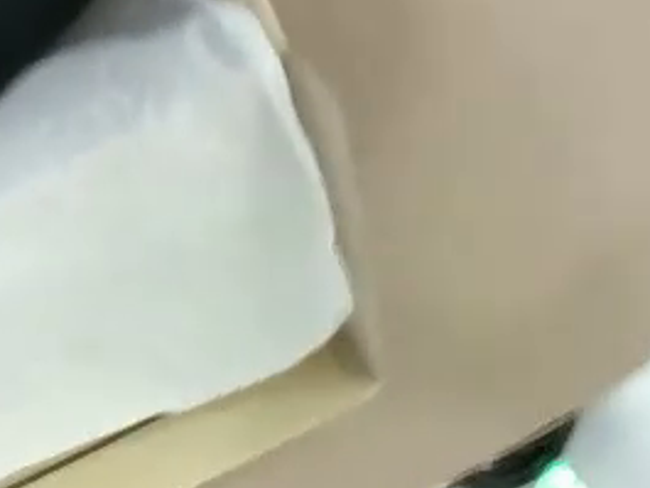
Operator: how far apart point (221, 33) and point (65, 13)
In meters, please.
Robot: ~0.069m.
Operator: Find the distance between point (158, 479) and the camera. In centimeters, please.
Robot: ~45.0cm.
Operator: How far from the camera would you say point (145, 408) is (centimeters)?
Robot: ~42.7cm.
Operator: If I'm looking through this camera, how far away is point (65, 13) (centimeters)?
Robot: ~31.7cm.
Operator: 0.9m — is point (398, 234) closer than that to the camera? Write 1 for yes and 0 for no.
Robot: 1
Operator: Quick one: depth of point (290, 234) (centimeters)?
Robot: ~35.6cm.
